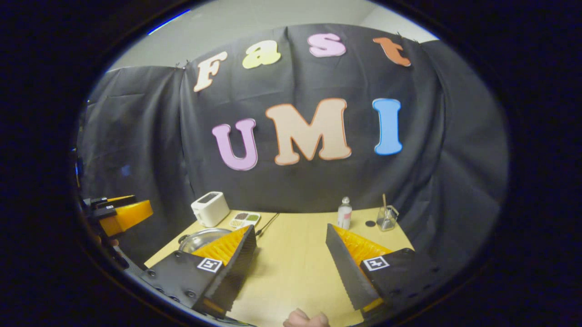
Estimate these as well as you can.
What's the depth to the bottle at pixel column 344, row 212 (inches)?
Around 22.5 inches.

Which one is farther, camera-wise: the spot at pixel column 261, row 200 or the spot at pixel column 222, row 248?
The spot at pixel column 261, row 200.

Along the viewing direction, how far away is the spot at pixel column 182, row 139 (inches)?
Around 31.0 inches.

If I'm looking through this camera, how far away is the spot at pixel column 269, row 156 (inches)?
Around 28.1 inches.

